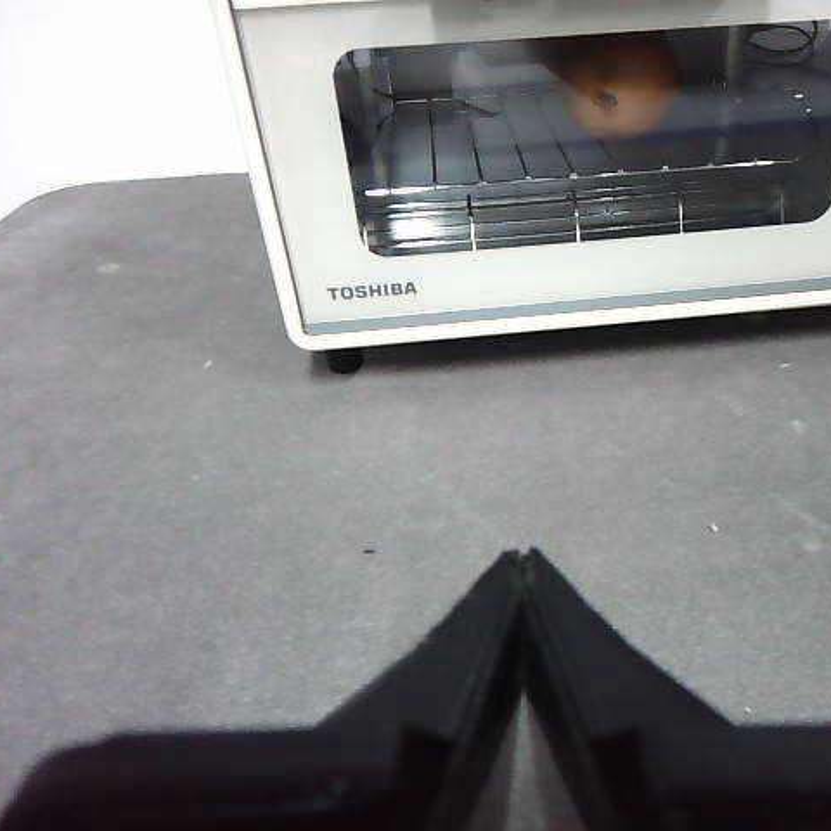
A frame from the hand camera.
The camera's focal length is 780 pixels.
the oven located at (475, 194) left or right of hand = left
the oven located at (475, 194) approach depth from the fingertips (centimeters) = 26.4
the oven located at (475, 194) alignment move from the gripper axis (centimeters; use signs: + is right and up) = -2.2, 4.0
